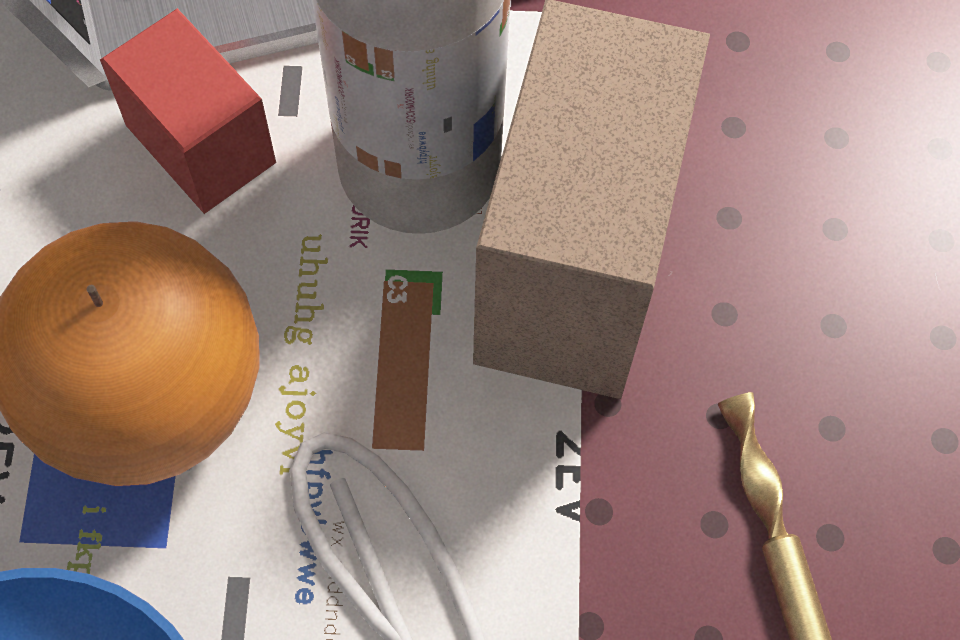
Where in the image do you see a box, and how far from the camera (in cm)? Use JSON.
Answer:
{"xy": [584, 197], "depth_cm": 42.8}

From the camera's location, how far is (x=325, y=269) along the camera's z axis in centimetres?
51.9

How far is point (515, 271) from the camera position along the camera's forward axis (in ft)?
1.409

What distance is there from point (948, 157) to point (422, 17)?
0.234 meters

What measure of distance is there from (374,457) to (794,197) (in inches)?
7.13

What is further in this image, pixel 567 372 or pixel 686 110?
pixel 567 372

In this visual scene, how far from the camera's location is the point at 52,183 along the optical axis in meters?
0.531

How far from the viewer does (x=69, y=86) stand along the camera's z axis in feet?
1.796

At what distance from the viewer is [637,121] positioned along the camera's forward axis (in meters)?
0.438

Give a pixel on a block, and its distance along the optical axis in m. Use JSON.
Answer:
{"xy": [190, 110], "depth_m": 0.491}

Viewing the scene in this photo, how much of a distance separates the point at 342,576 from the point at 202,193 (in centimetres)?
14.4

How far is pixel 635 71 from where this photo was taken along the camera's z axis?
0.446m

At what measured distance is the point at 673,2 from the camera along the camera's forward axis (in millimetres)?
567

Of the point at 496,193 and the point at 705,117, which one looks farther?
the point at 705,117

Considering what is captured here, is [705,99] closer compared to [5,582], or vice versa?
[5,582]

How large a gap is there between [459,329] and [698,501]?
0.101 meters

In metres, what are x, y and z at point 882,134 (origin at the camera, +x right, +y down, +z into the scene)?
(0.150, -0.069, 0.545)

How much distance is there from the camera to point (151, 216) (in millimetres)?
526

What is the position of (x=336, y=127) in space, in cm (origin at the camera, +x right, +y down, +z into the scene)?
(-4.8, -6.4, 48.8)
